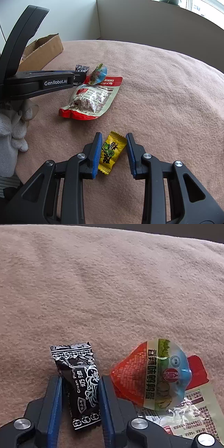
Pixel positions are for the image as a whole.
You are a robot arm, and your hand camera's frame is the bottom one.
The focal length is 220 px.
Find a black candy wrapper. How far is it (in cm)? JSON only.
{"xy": [78, 382], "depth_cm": 11.4}
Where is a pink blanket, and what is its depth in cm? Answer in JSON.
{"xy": [50, 288], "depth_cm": 16.9}
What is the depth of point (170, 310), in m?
0.172
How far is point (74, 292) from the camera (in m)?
0.170
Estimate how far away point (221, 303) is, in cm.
18.9
